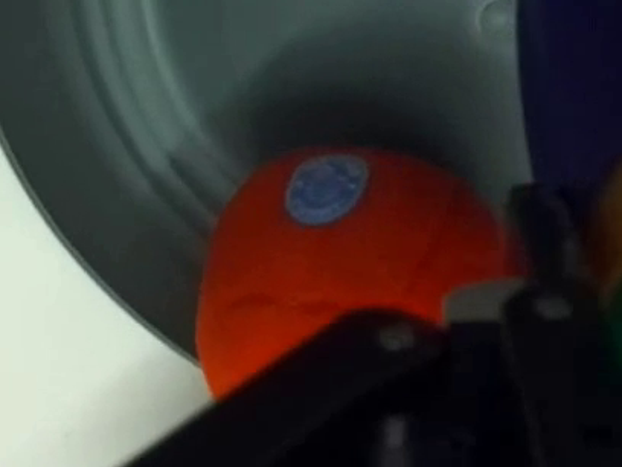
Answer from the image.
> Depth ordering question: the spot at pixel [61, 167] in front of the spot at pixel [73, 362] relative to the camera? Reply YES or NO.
YES
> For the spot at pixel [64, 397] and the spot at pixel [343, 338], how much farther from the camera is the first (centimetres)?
approx. 28.1cm
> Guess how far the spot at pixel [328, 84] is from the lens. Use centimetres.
approx. 28.4cm
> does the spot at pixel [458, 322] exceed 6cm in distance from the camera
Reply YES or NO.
YES
